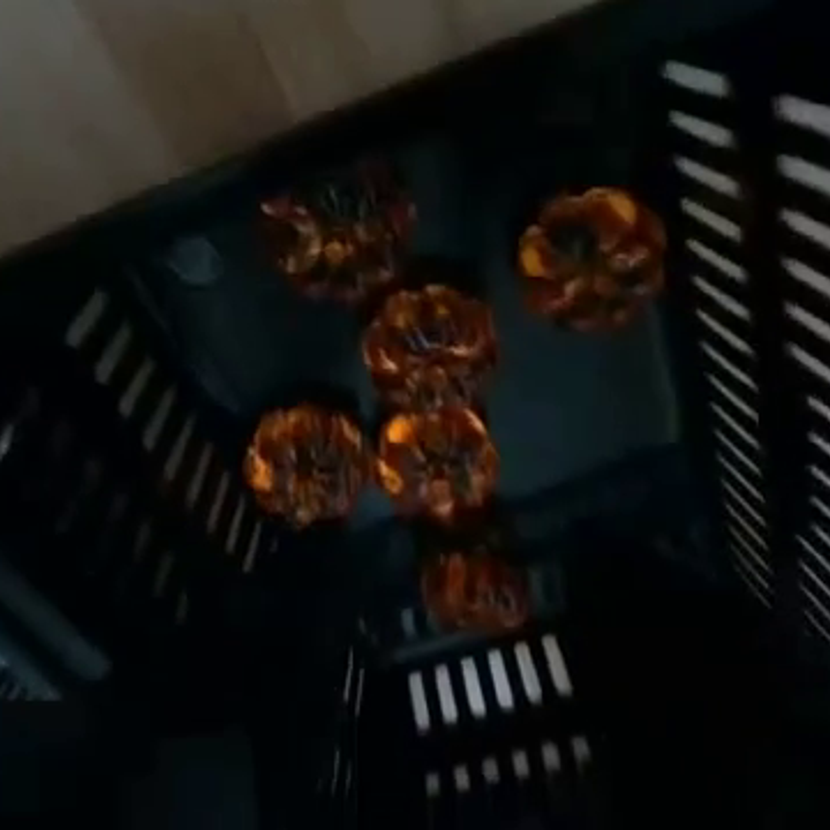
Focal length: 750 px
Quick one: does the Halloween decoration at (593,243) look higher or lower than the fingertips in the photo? higher
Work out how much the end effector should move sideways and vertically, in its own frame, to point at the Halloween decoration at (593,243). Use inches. 1.0 in right, 1.6 in up
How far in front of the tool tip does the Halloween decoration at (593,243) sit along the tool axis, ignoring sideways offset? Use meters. 0.028 m
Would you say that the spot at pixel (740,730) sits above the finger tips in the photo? no
